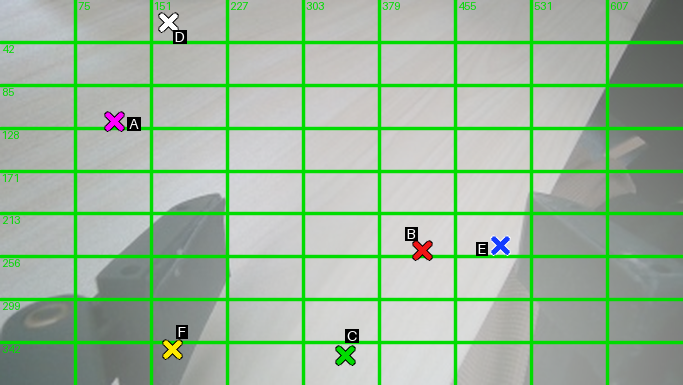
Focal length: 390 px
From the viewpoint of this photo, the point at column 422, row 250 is 16.8 cm away.
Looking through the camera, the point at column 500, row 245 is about 18.5 cm away.
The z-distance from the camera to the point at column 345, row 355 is 13.7 cm.
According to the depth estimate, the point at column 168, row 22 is 17.6 cm from the camera.
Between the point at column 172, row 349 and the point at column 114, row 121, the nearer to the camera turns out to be the point at column 172, row 349.
